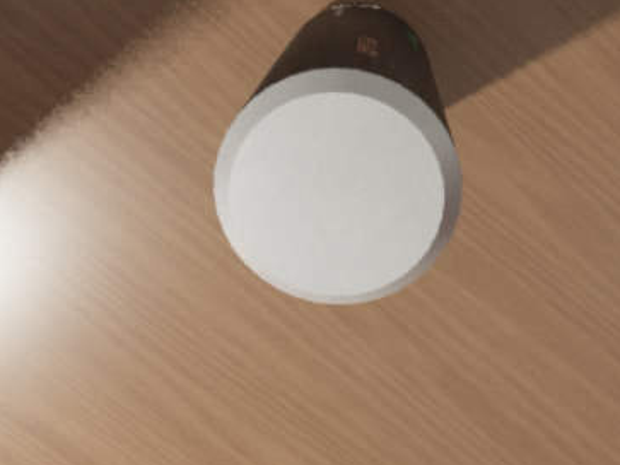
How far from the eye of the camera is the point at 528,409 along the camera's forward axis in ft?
1.12

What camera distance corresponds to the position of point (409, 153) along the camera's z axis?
16.8 cm

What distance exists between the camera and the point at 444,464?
354 mm

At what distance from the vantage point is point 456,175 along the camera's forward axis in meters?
0.17

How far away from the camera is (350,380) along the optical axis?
1.125ft

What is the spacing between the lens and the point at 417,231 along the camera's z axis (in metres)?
0.17

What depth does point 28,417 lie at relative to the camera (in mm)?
364

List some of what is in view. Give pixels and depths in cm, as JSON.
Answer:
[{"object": "can", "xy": [342, 163], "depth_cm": 17.0}]

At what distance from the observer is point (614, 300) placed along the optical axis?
1.050ft
